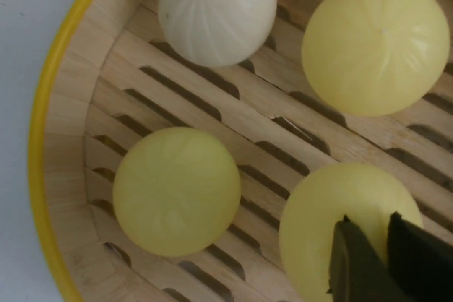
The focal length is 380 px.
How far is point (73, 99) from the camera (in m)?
0.180
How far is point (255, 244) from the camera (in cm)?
18.1
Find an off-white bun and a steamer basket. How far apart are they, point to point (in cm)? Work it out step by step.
Off-white bun: at (217, 29), depth ≈ 16.0 cm
Steamer basket: at (35, 139), depth ≈ 16.3 cm
Offset across the image ≈ 9.0 cm
Depth offset = 16.3 - 16.0 = 0.3 cm
Distance = √(offset across the image² + depth offset²) = √(9.0² + 0.3²) = 9.0 cm
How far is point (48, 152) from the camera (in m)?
0.169
